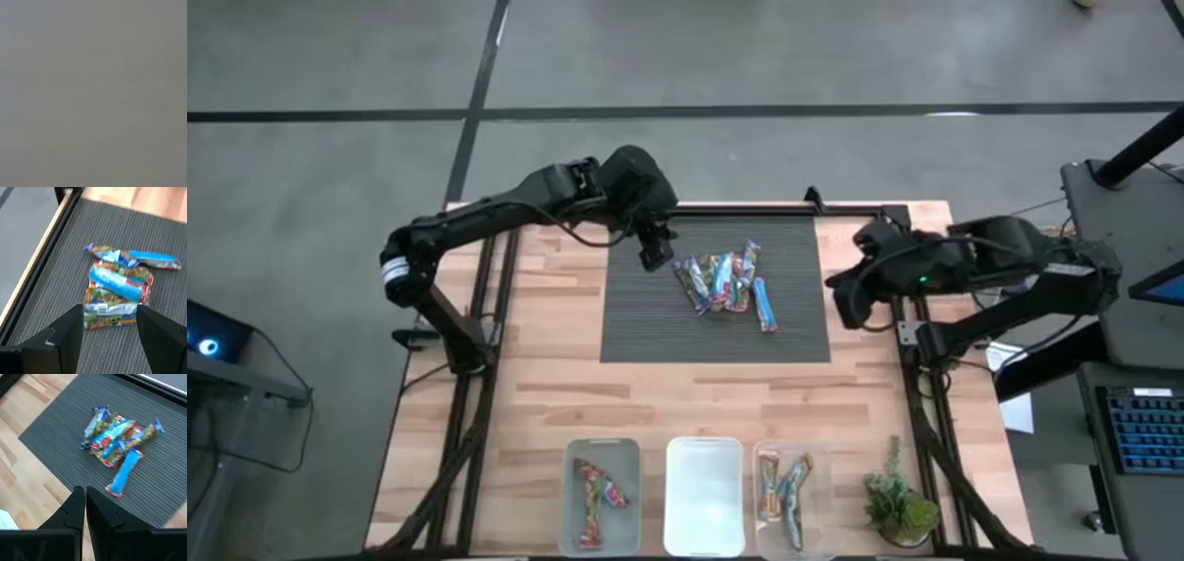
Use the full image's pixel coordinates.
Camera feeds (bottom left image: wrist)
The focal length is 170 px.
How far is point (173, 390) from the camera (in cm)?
43.8
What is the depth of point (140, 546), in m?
0.040
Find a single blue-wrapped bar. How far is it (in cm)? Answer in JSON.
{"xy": [125, 471], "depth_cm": 39.5}
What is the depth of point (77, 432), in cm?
50.7
